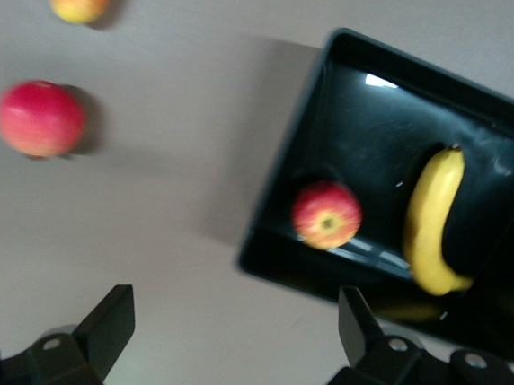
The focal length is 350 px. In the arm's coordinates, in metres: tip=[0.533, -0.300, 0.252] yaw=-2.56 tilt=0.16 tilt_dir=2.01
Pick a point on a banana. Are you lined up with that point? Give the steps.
Banana: at (431, 200)
Where the gripper would land: (254, 171)
Offset right in the image: about 0.194 m
Offset up in the image: about -0.023 m
Image right, in the arm's axes = (cos(yaw), sin(yaw)) = (cos(-2.56), sin(-2.56)) = (-0.836, -0.549)
Image up, in the arm's axes = (-sin(yaw), cos(yaw)) = (0.549, -0.836)
Move = offset right * image right + offset up * image up = 0.194 * (-0.836, -0.549) + (-0.023) * (0.549, -0.836) = (-0.175, -0.087) m
Goal = tip + move = (0.533, -0.300) + (-0.175, -0.087) = (0.358, -0.387) m
Distance to move = sqrt((-0.175)^2 + (-0.087)^2) = 0.195 m
Lined up (within 0.02 m)? 0.195 >= 0.02, so no
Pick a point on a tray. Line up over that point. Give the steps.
Tray: at (379, 109)
Where the gripper would land: (254, 171)
Offset right in the image: about 0.142 m
Offset up in the image: about 0.073 m
Image right, in the arm's axes = (cos(yaw), sin(yaw)) = (cos(-2.56), sin(-2.56)) = (-0.836, -0.549)
Image up, in the arm's axes = (-sin(yaw), cos(yaw)) = (0.549, -0.836)
Move = offset right * image right + offset up * image up = 0.142 * (-0.836, -0.549) + 0.073 * (0.549, -0.836) = (-0.079, -0.139) m
Goal = tip + move = (0.533, -0.300) + (-0.079, -0.139) = (0.454, -0.439) m
Distance to move = sqrt((-0.079)^2 + (-0.139)^2) = 0.160 m
Already lined up (within 0.02 m)? 0.160 >= 0.02, so no
